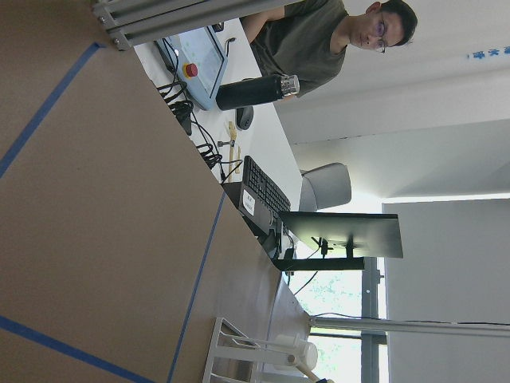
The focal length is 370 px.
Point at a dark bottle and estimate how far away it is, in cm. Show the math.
Location: (264, 89)
Endpoints: (255, 78), (259, 103)
Apparent size = sqrt((259 - 255)^2 + (103 - 78)^2) = 25 px
Real size ≈ 6.7 cm
Depth = focal length * real size / apparent size = 370 * 6.7 / 25 = 99.2 cm
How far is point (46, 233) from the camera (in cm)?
41.0
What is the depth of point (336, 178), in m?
2.367
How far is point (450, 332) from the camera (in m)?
1.177
